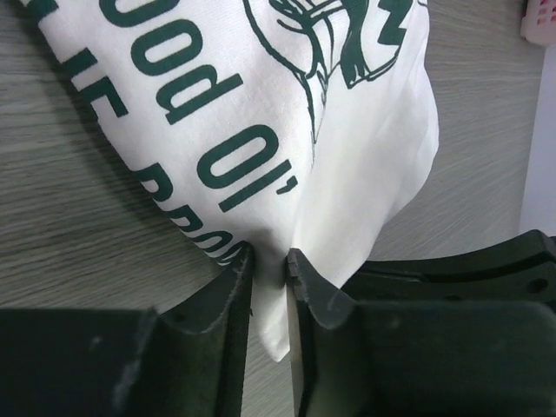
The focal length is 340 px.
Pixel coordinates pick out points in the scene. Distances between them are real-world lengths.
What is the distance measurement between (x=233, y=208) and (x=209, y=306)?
47 millimetres

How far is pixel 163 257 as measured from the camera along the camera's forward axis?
14.8 cm

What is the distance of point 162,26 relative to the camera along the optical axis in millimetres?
95

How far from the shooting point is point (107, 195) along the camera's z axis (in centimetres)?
12.8

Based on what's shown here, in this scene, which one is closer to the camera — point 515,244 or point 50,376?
point 50,376

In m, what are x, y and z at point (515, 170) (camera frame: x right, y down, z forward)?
(0.373, -0.063, 0.531)

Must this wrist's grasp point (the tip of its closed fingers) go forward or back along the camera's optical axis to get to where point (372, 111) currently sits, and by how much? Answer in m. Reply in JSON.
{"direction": "forward", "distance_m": 0.019}

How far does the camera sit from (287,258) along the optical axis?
13.5cm

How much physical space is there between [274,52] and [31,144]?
0.277ft

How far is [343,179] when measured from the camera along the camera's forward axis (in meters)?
0.173

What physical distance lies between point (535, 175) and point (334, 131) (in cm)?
65.8

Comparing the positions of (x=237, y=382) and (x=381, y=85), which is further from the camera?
(x=381, y=85)

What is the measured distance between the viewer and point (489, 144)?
42.3 cm

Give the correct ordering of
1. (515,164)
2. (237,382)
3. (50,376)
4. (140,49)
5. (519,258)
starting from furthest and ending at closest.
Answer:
(515,164) > (519,258) > (140,49) > (237,382) > (50,376)

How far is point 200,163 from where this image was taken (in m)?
0.112

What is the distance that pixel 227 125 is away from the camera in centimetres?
11.1

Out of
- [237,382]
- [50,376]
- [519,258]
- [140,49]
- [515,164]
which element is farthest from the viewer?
[515,164]

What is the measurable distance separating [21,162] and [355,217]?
0.475ft

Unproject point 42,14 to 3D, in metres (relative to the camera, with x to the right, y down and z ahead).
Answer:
(-0.063, -0.052, 0.090)

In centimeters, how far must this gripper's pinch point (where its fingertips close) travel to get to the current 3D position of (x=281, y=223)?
2.3

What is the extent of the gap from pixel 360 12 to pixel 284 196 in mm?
80

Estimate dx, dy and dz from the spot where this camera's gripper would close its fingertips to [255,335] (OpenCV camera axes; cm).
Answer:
(-1.0, 5.3, 4.5)

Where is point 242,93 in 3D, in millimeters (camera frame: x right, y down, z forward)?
(-12, -38, 111)

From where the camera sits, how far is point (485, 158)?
1.376 feet

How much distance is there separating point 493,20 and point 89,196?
434 mm

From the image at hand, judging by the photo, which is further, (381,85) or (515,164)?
(515,164)

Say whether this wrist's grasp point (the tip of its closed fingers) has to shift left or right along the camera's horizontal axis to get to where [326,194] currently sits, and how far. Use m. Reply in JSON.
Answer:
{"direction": "right", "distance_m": 0.026}
